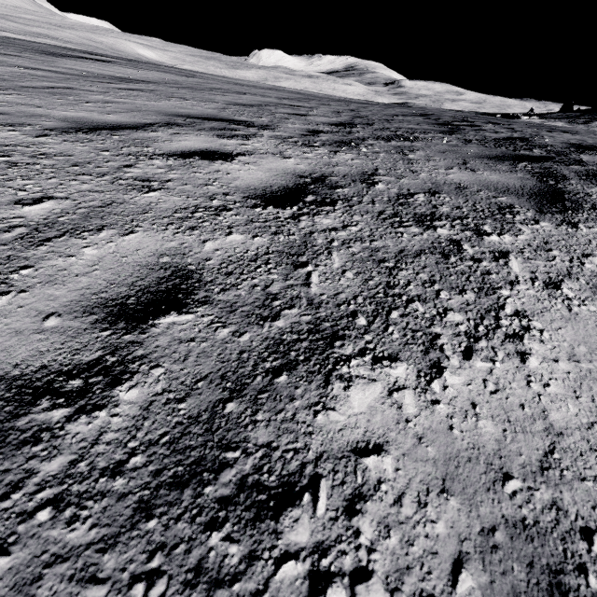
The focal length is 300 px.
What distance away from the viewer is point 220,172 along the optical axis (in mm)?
2395

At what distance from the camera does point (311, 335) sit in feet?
3.64

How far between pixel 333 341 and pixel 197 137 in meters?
2.97

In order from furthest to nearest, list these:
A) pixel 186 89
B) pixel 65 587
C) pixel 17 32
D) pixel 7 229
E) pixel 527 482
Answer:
pixel 17 32
pixel 186 89
pixel 7 229
pixel 527 482
pixel 65 587

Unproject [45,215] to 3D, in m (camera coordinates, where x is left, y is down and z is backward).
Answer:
(1.30, -0.42, -1.53)

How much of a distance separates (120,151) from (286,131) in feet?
7.66

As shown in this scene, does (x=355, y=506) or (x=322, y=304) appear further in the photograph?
(x=322, y=304)

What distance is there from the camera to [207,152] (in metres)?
2.75

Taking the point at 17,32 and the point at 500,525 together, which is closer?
the point at 500,525

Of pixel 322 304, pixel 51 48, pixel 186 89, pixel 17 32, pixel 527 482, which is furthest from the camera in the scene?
pixel 17 32

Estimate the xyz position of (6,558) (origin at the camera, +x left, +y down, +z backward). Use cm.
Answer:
(56, 50, -57)

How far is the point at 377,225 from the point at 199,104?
507 centimetres

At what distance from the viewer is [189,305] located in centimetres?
117

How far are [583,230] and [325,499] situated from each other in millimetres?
2445

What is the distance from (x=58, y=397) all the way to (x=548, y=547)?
4.14 ft

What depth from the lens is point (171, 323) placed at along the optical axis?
109 cm

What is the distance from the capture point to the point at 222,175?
2.34 m

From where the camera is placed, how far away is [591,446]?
2.81ft

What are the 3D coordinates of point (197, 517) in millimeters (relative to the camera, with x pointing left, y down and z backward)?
(223, 481, -656)

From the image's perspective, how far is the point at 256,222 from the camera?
180cm

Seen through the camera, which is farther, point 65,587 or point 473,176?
point 473,176

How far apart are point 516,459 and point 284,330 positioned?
2.56ft

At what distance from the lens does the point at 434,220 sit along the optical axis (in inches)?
79.4
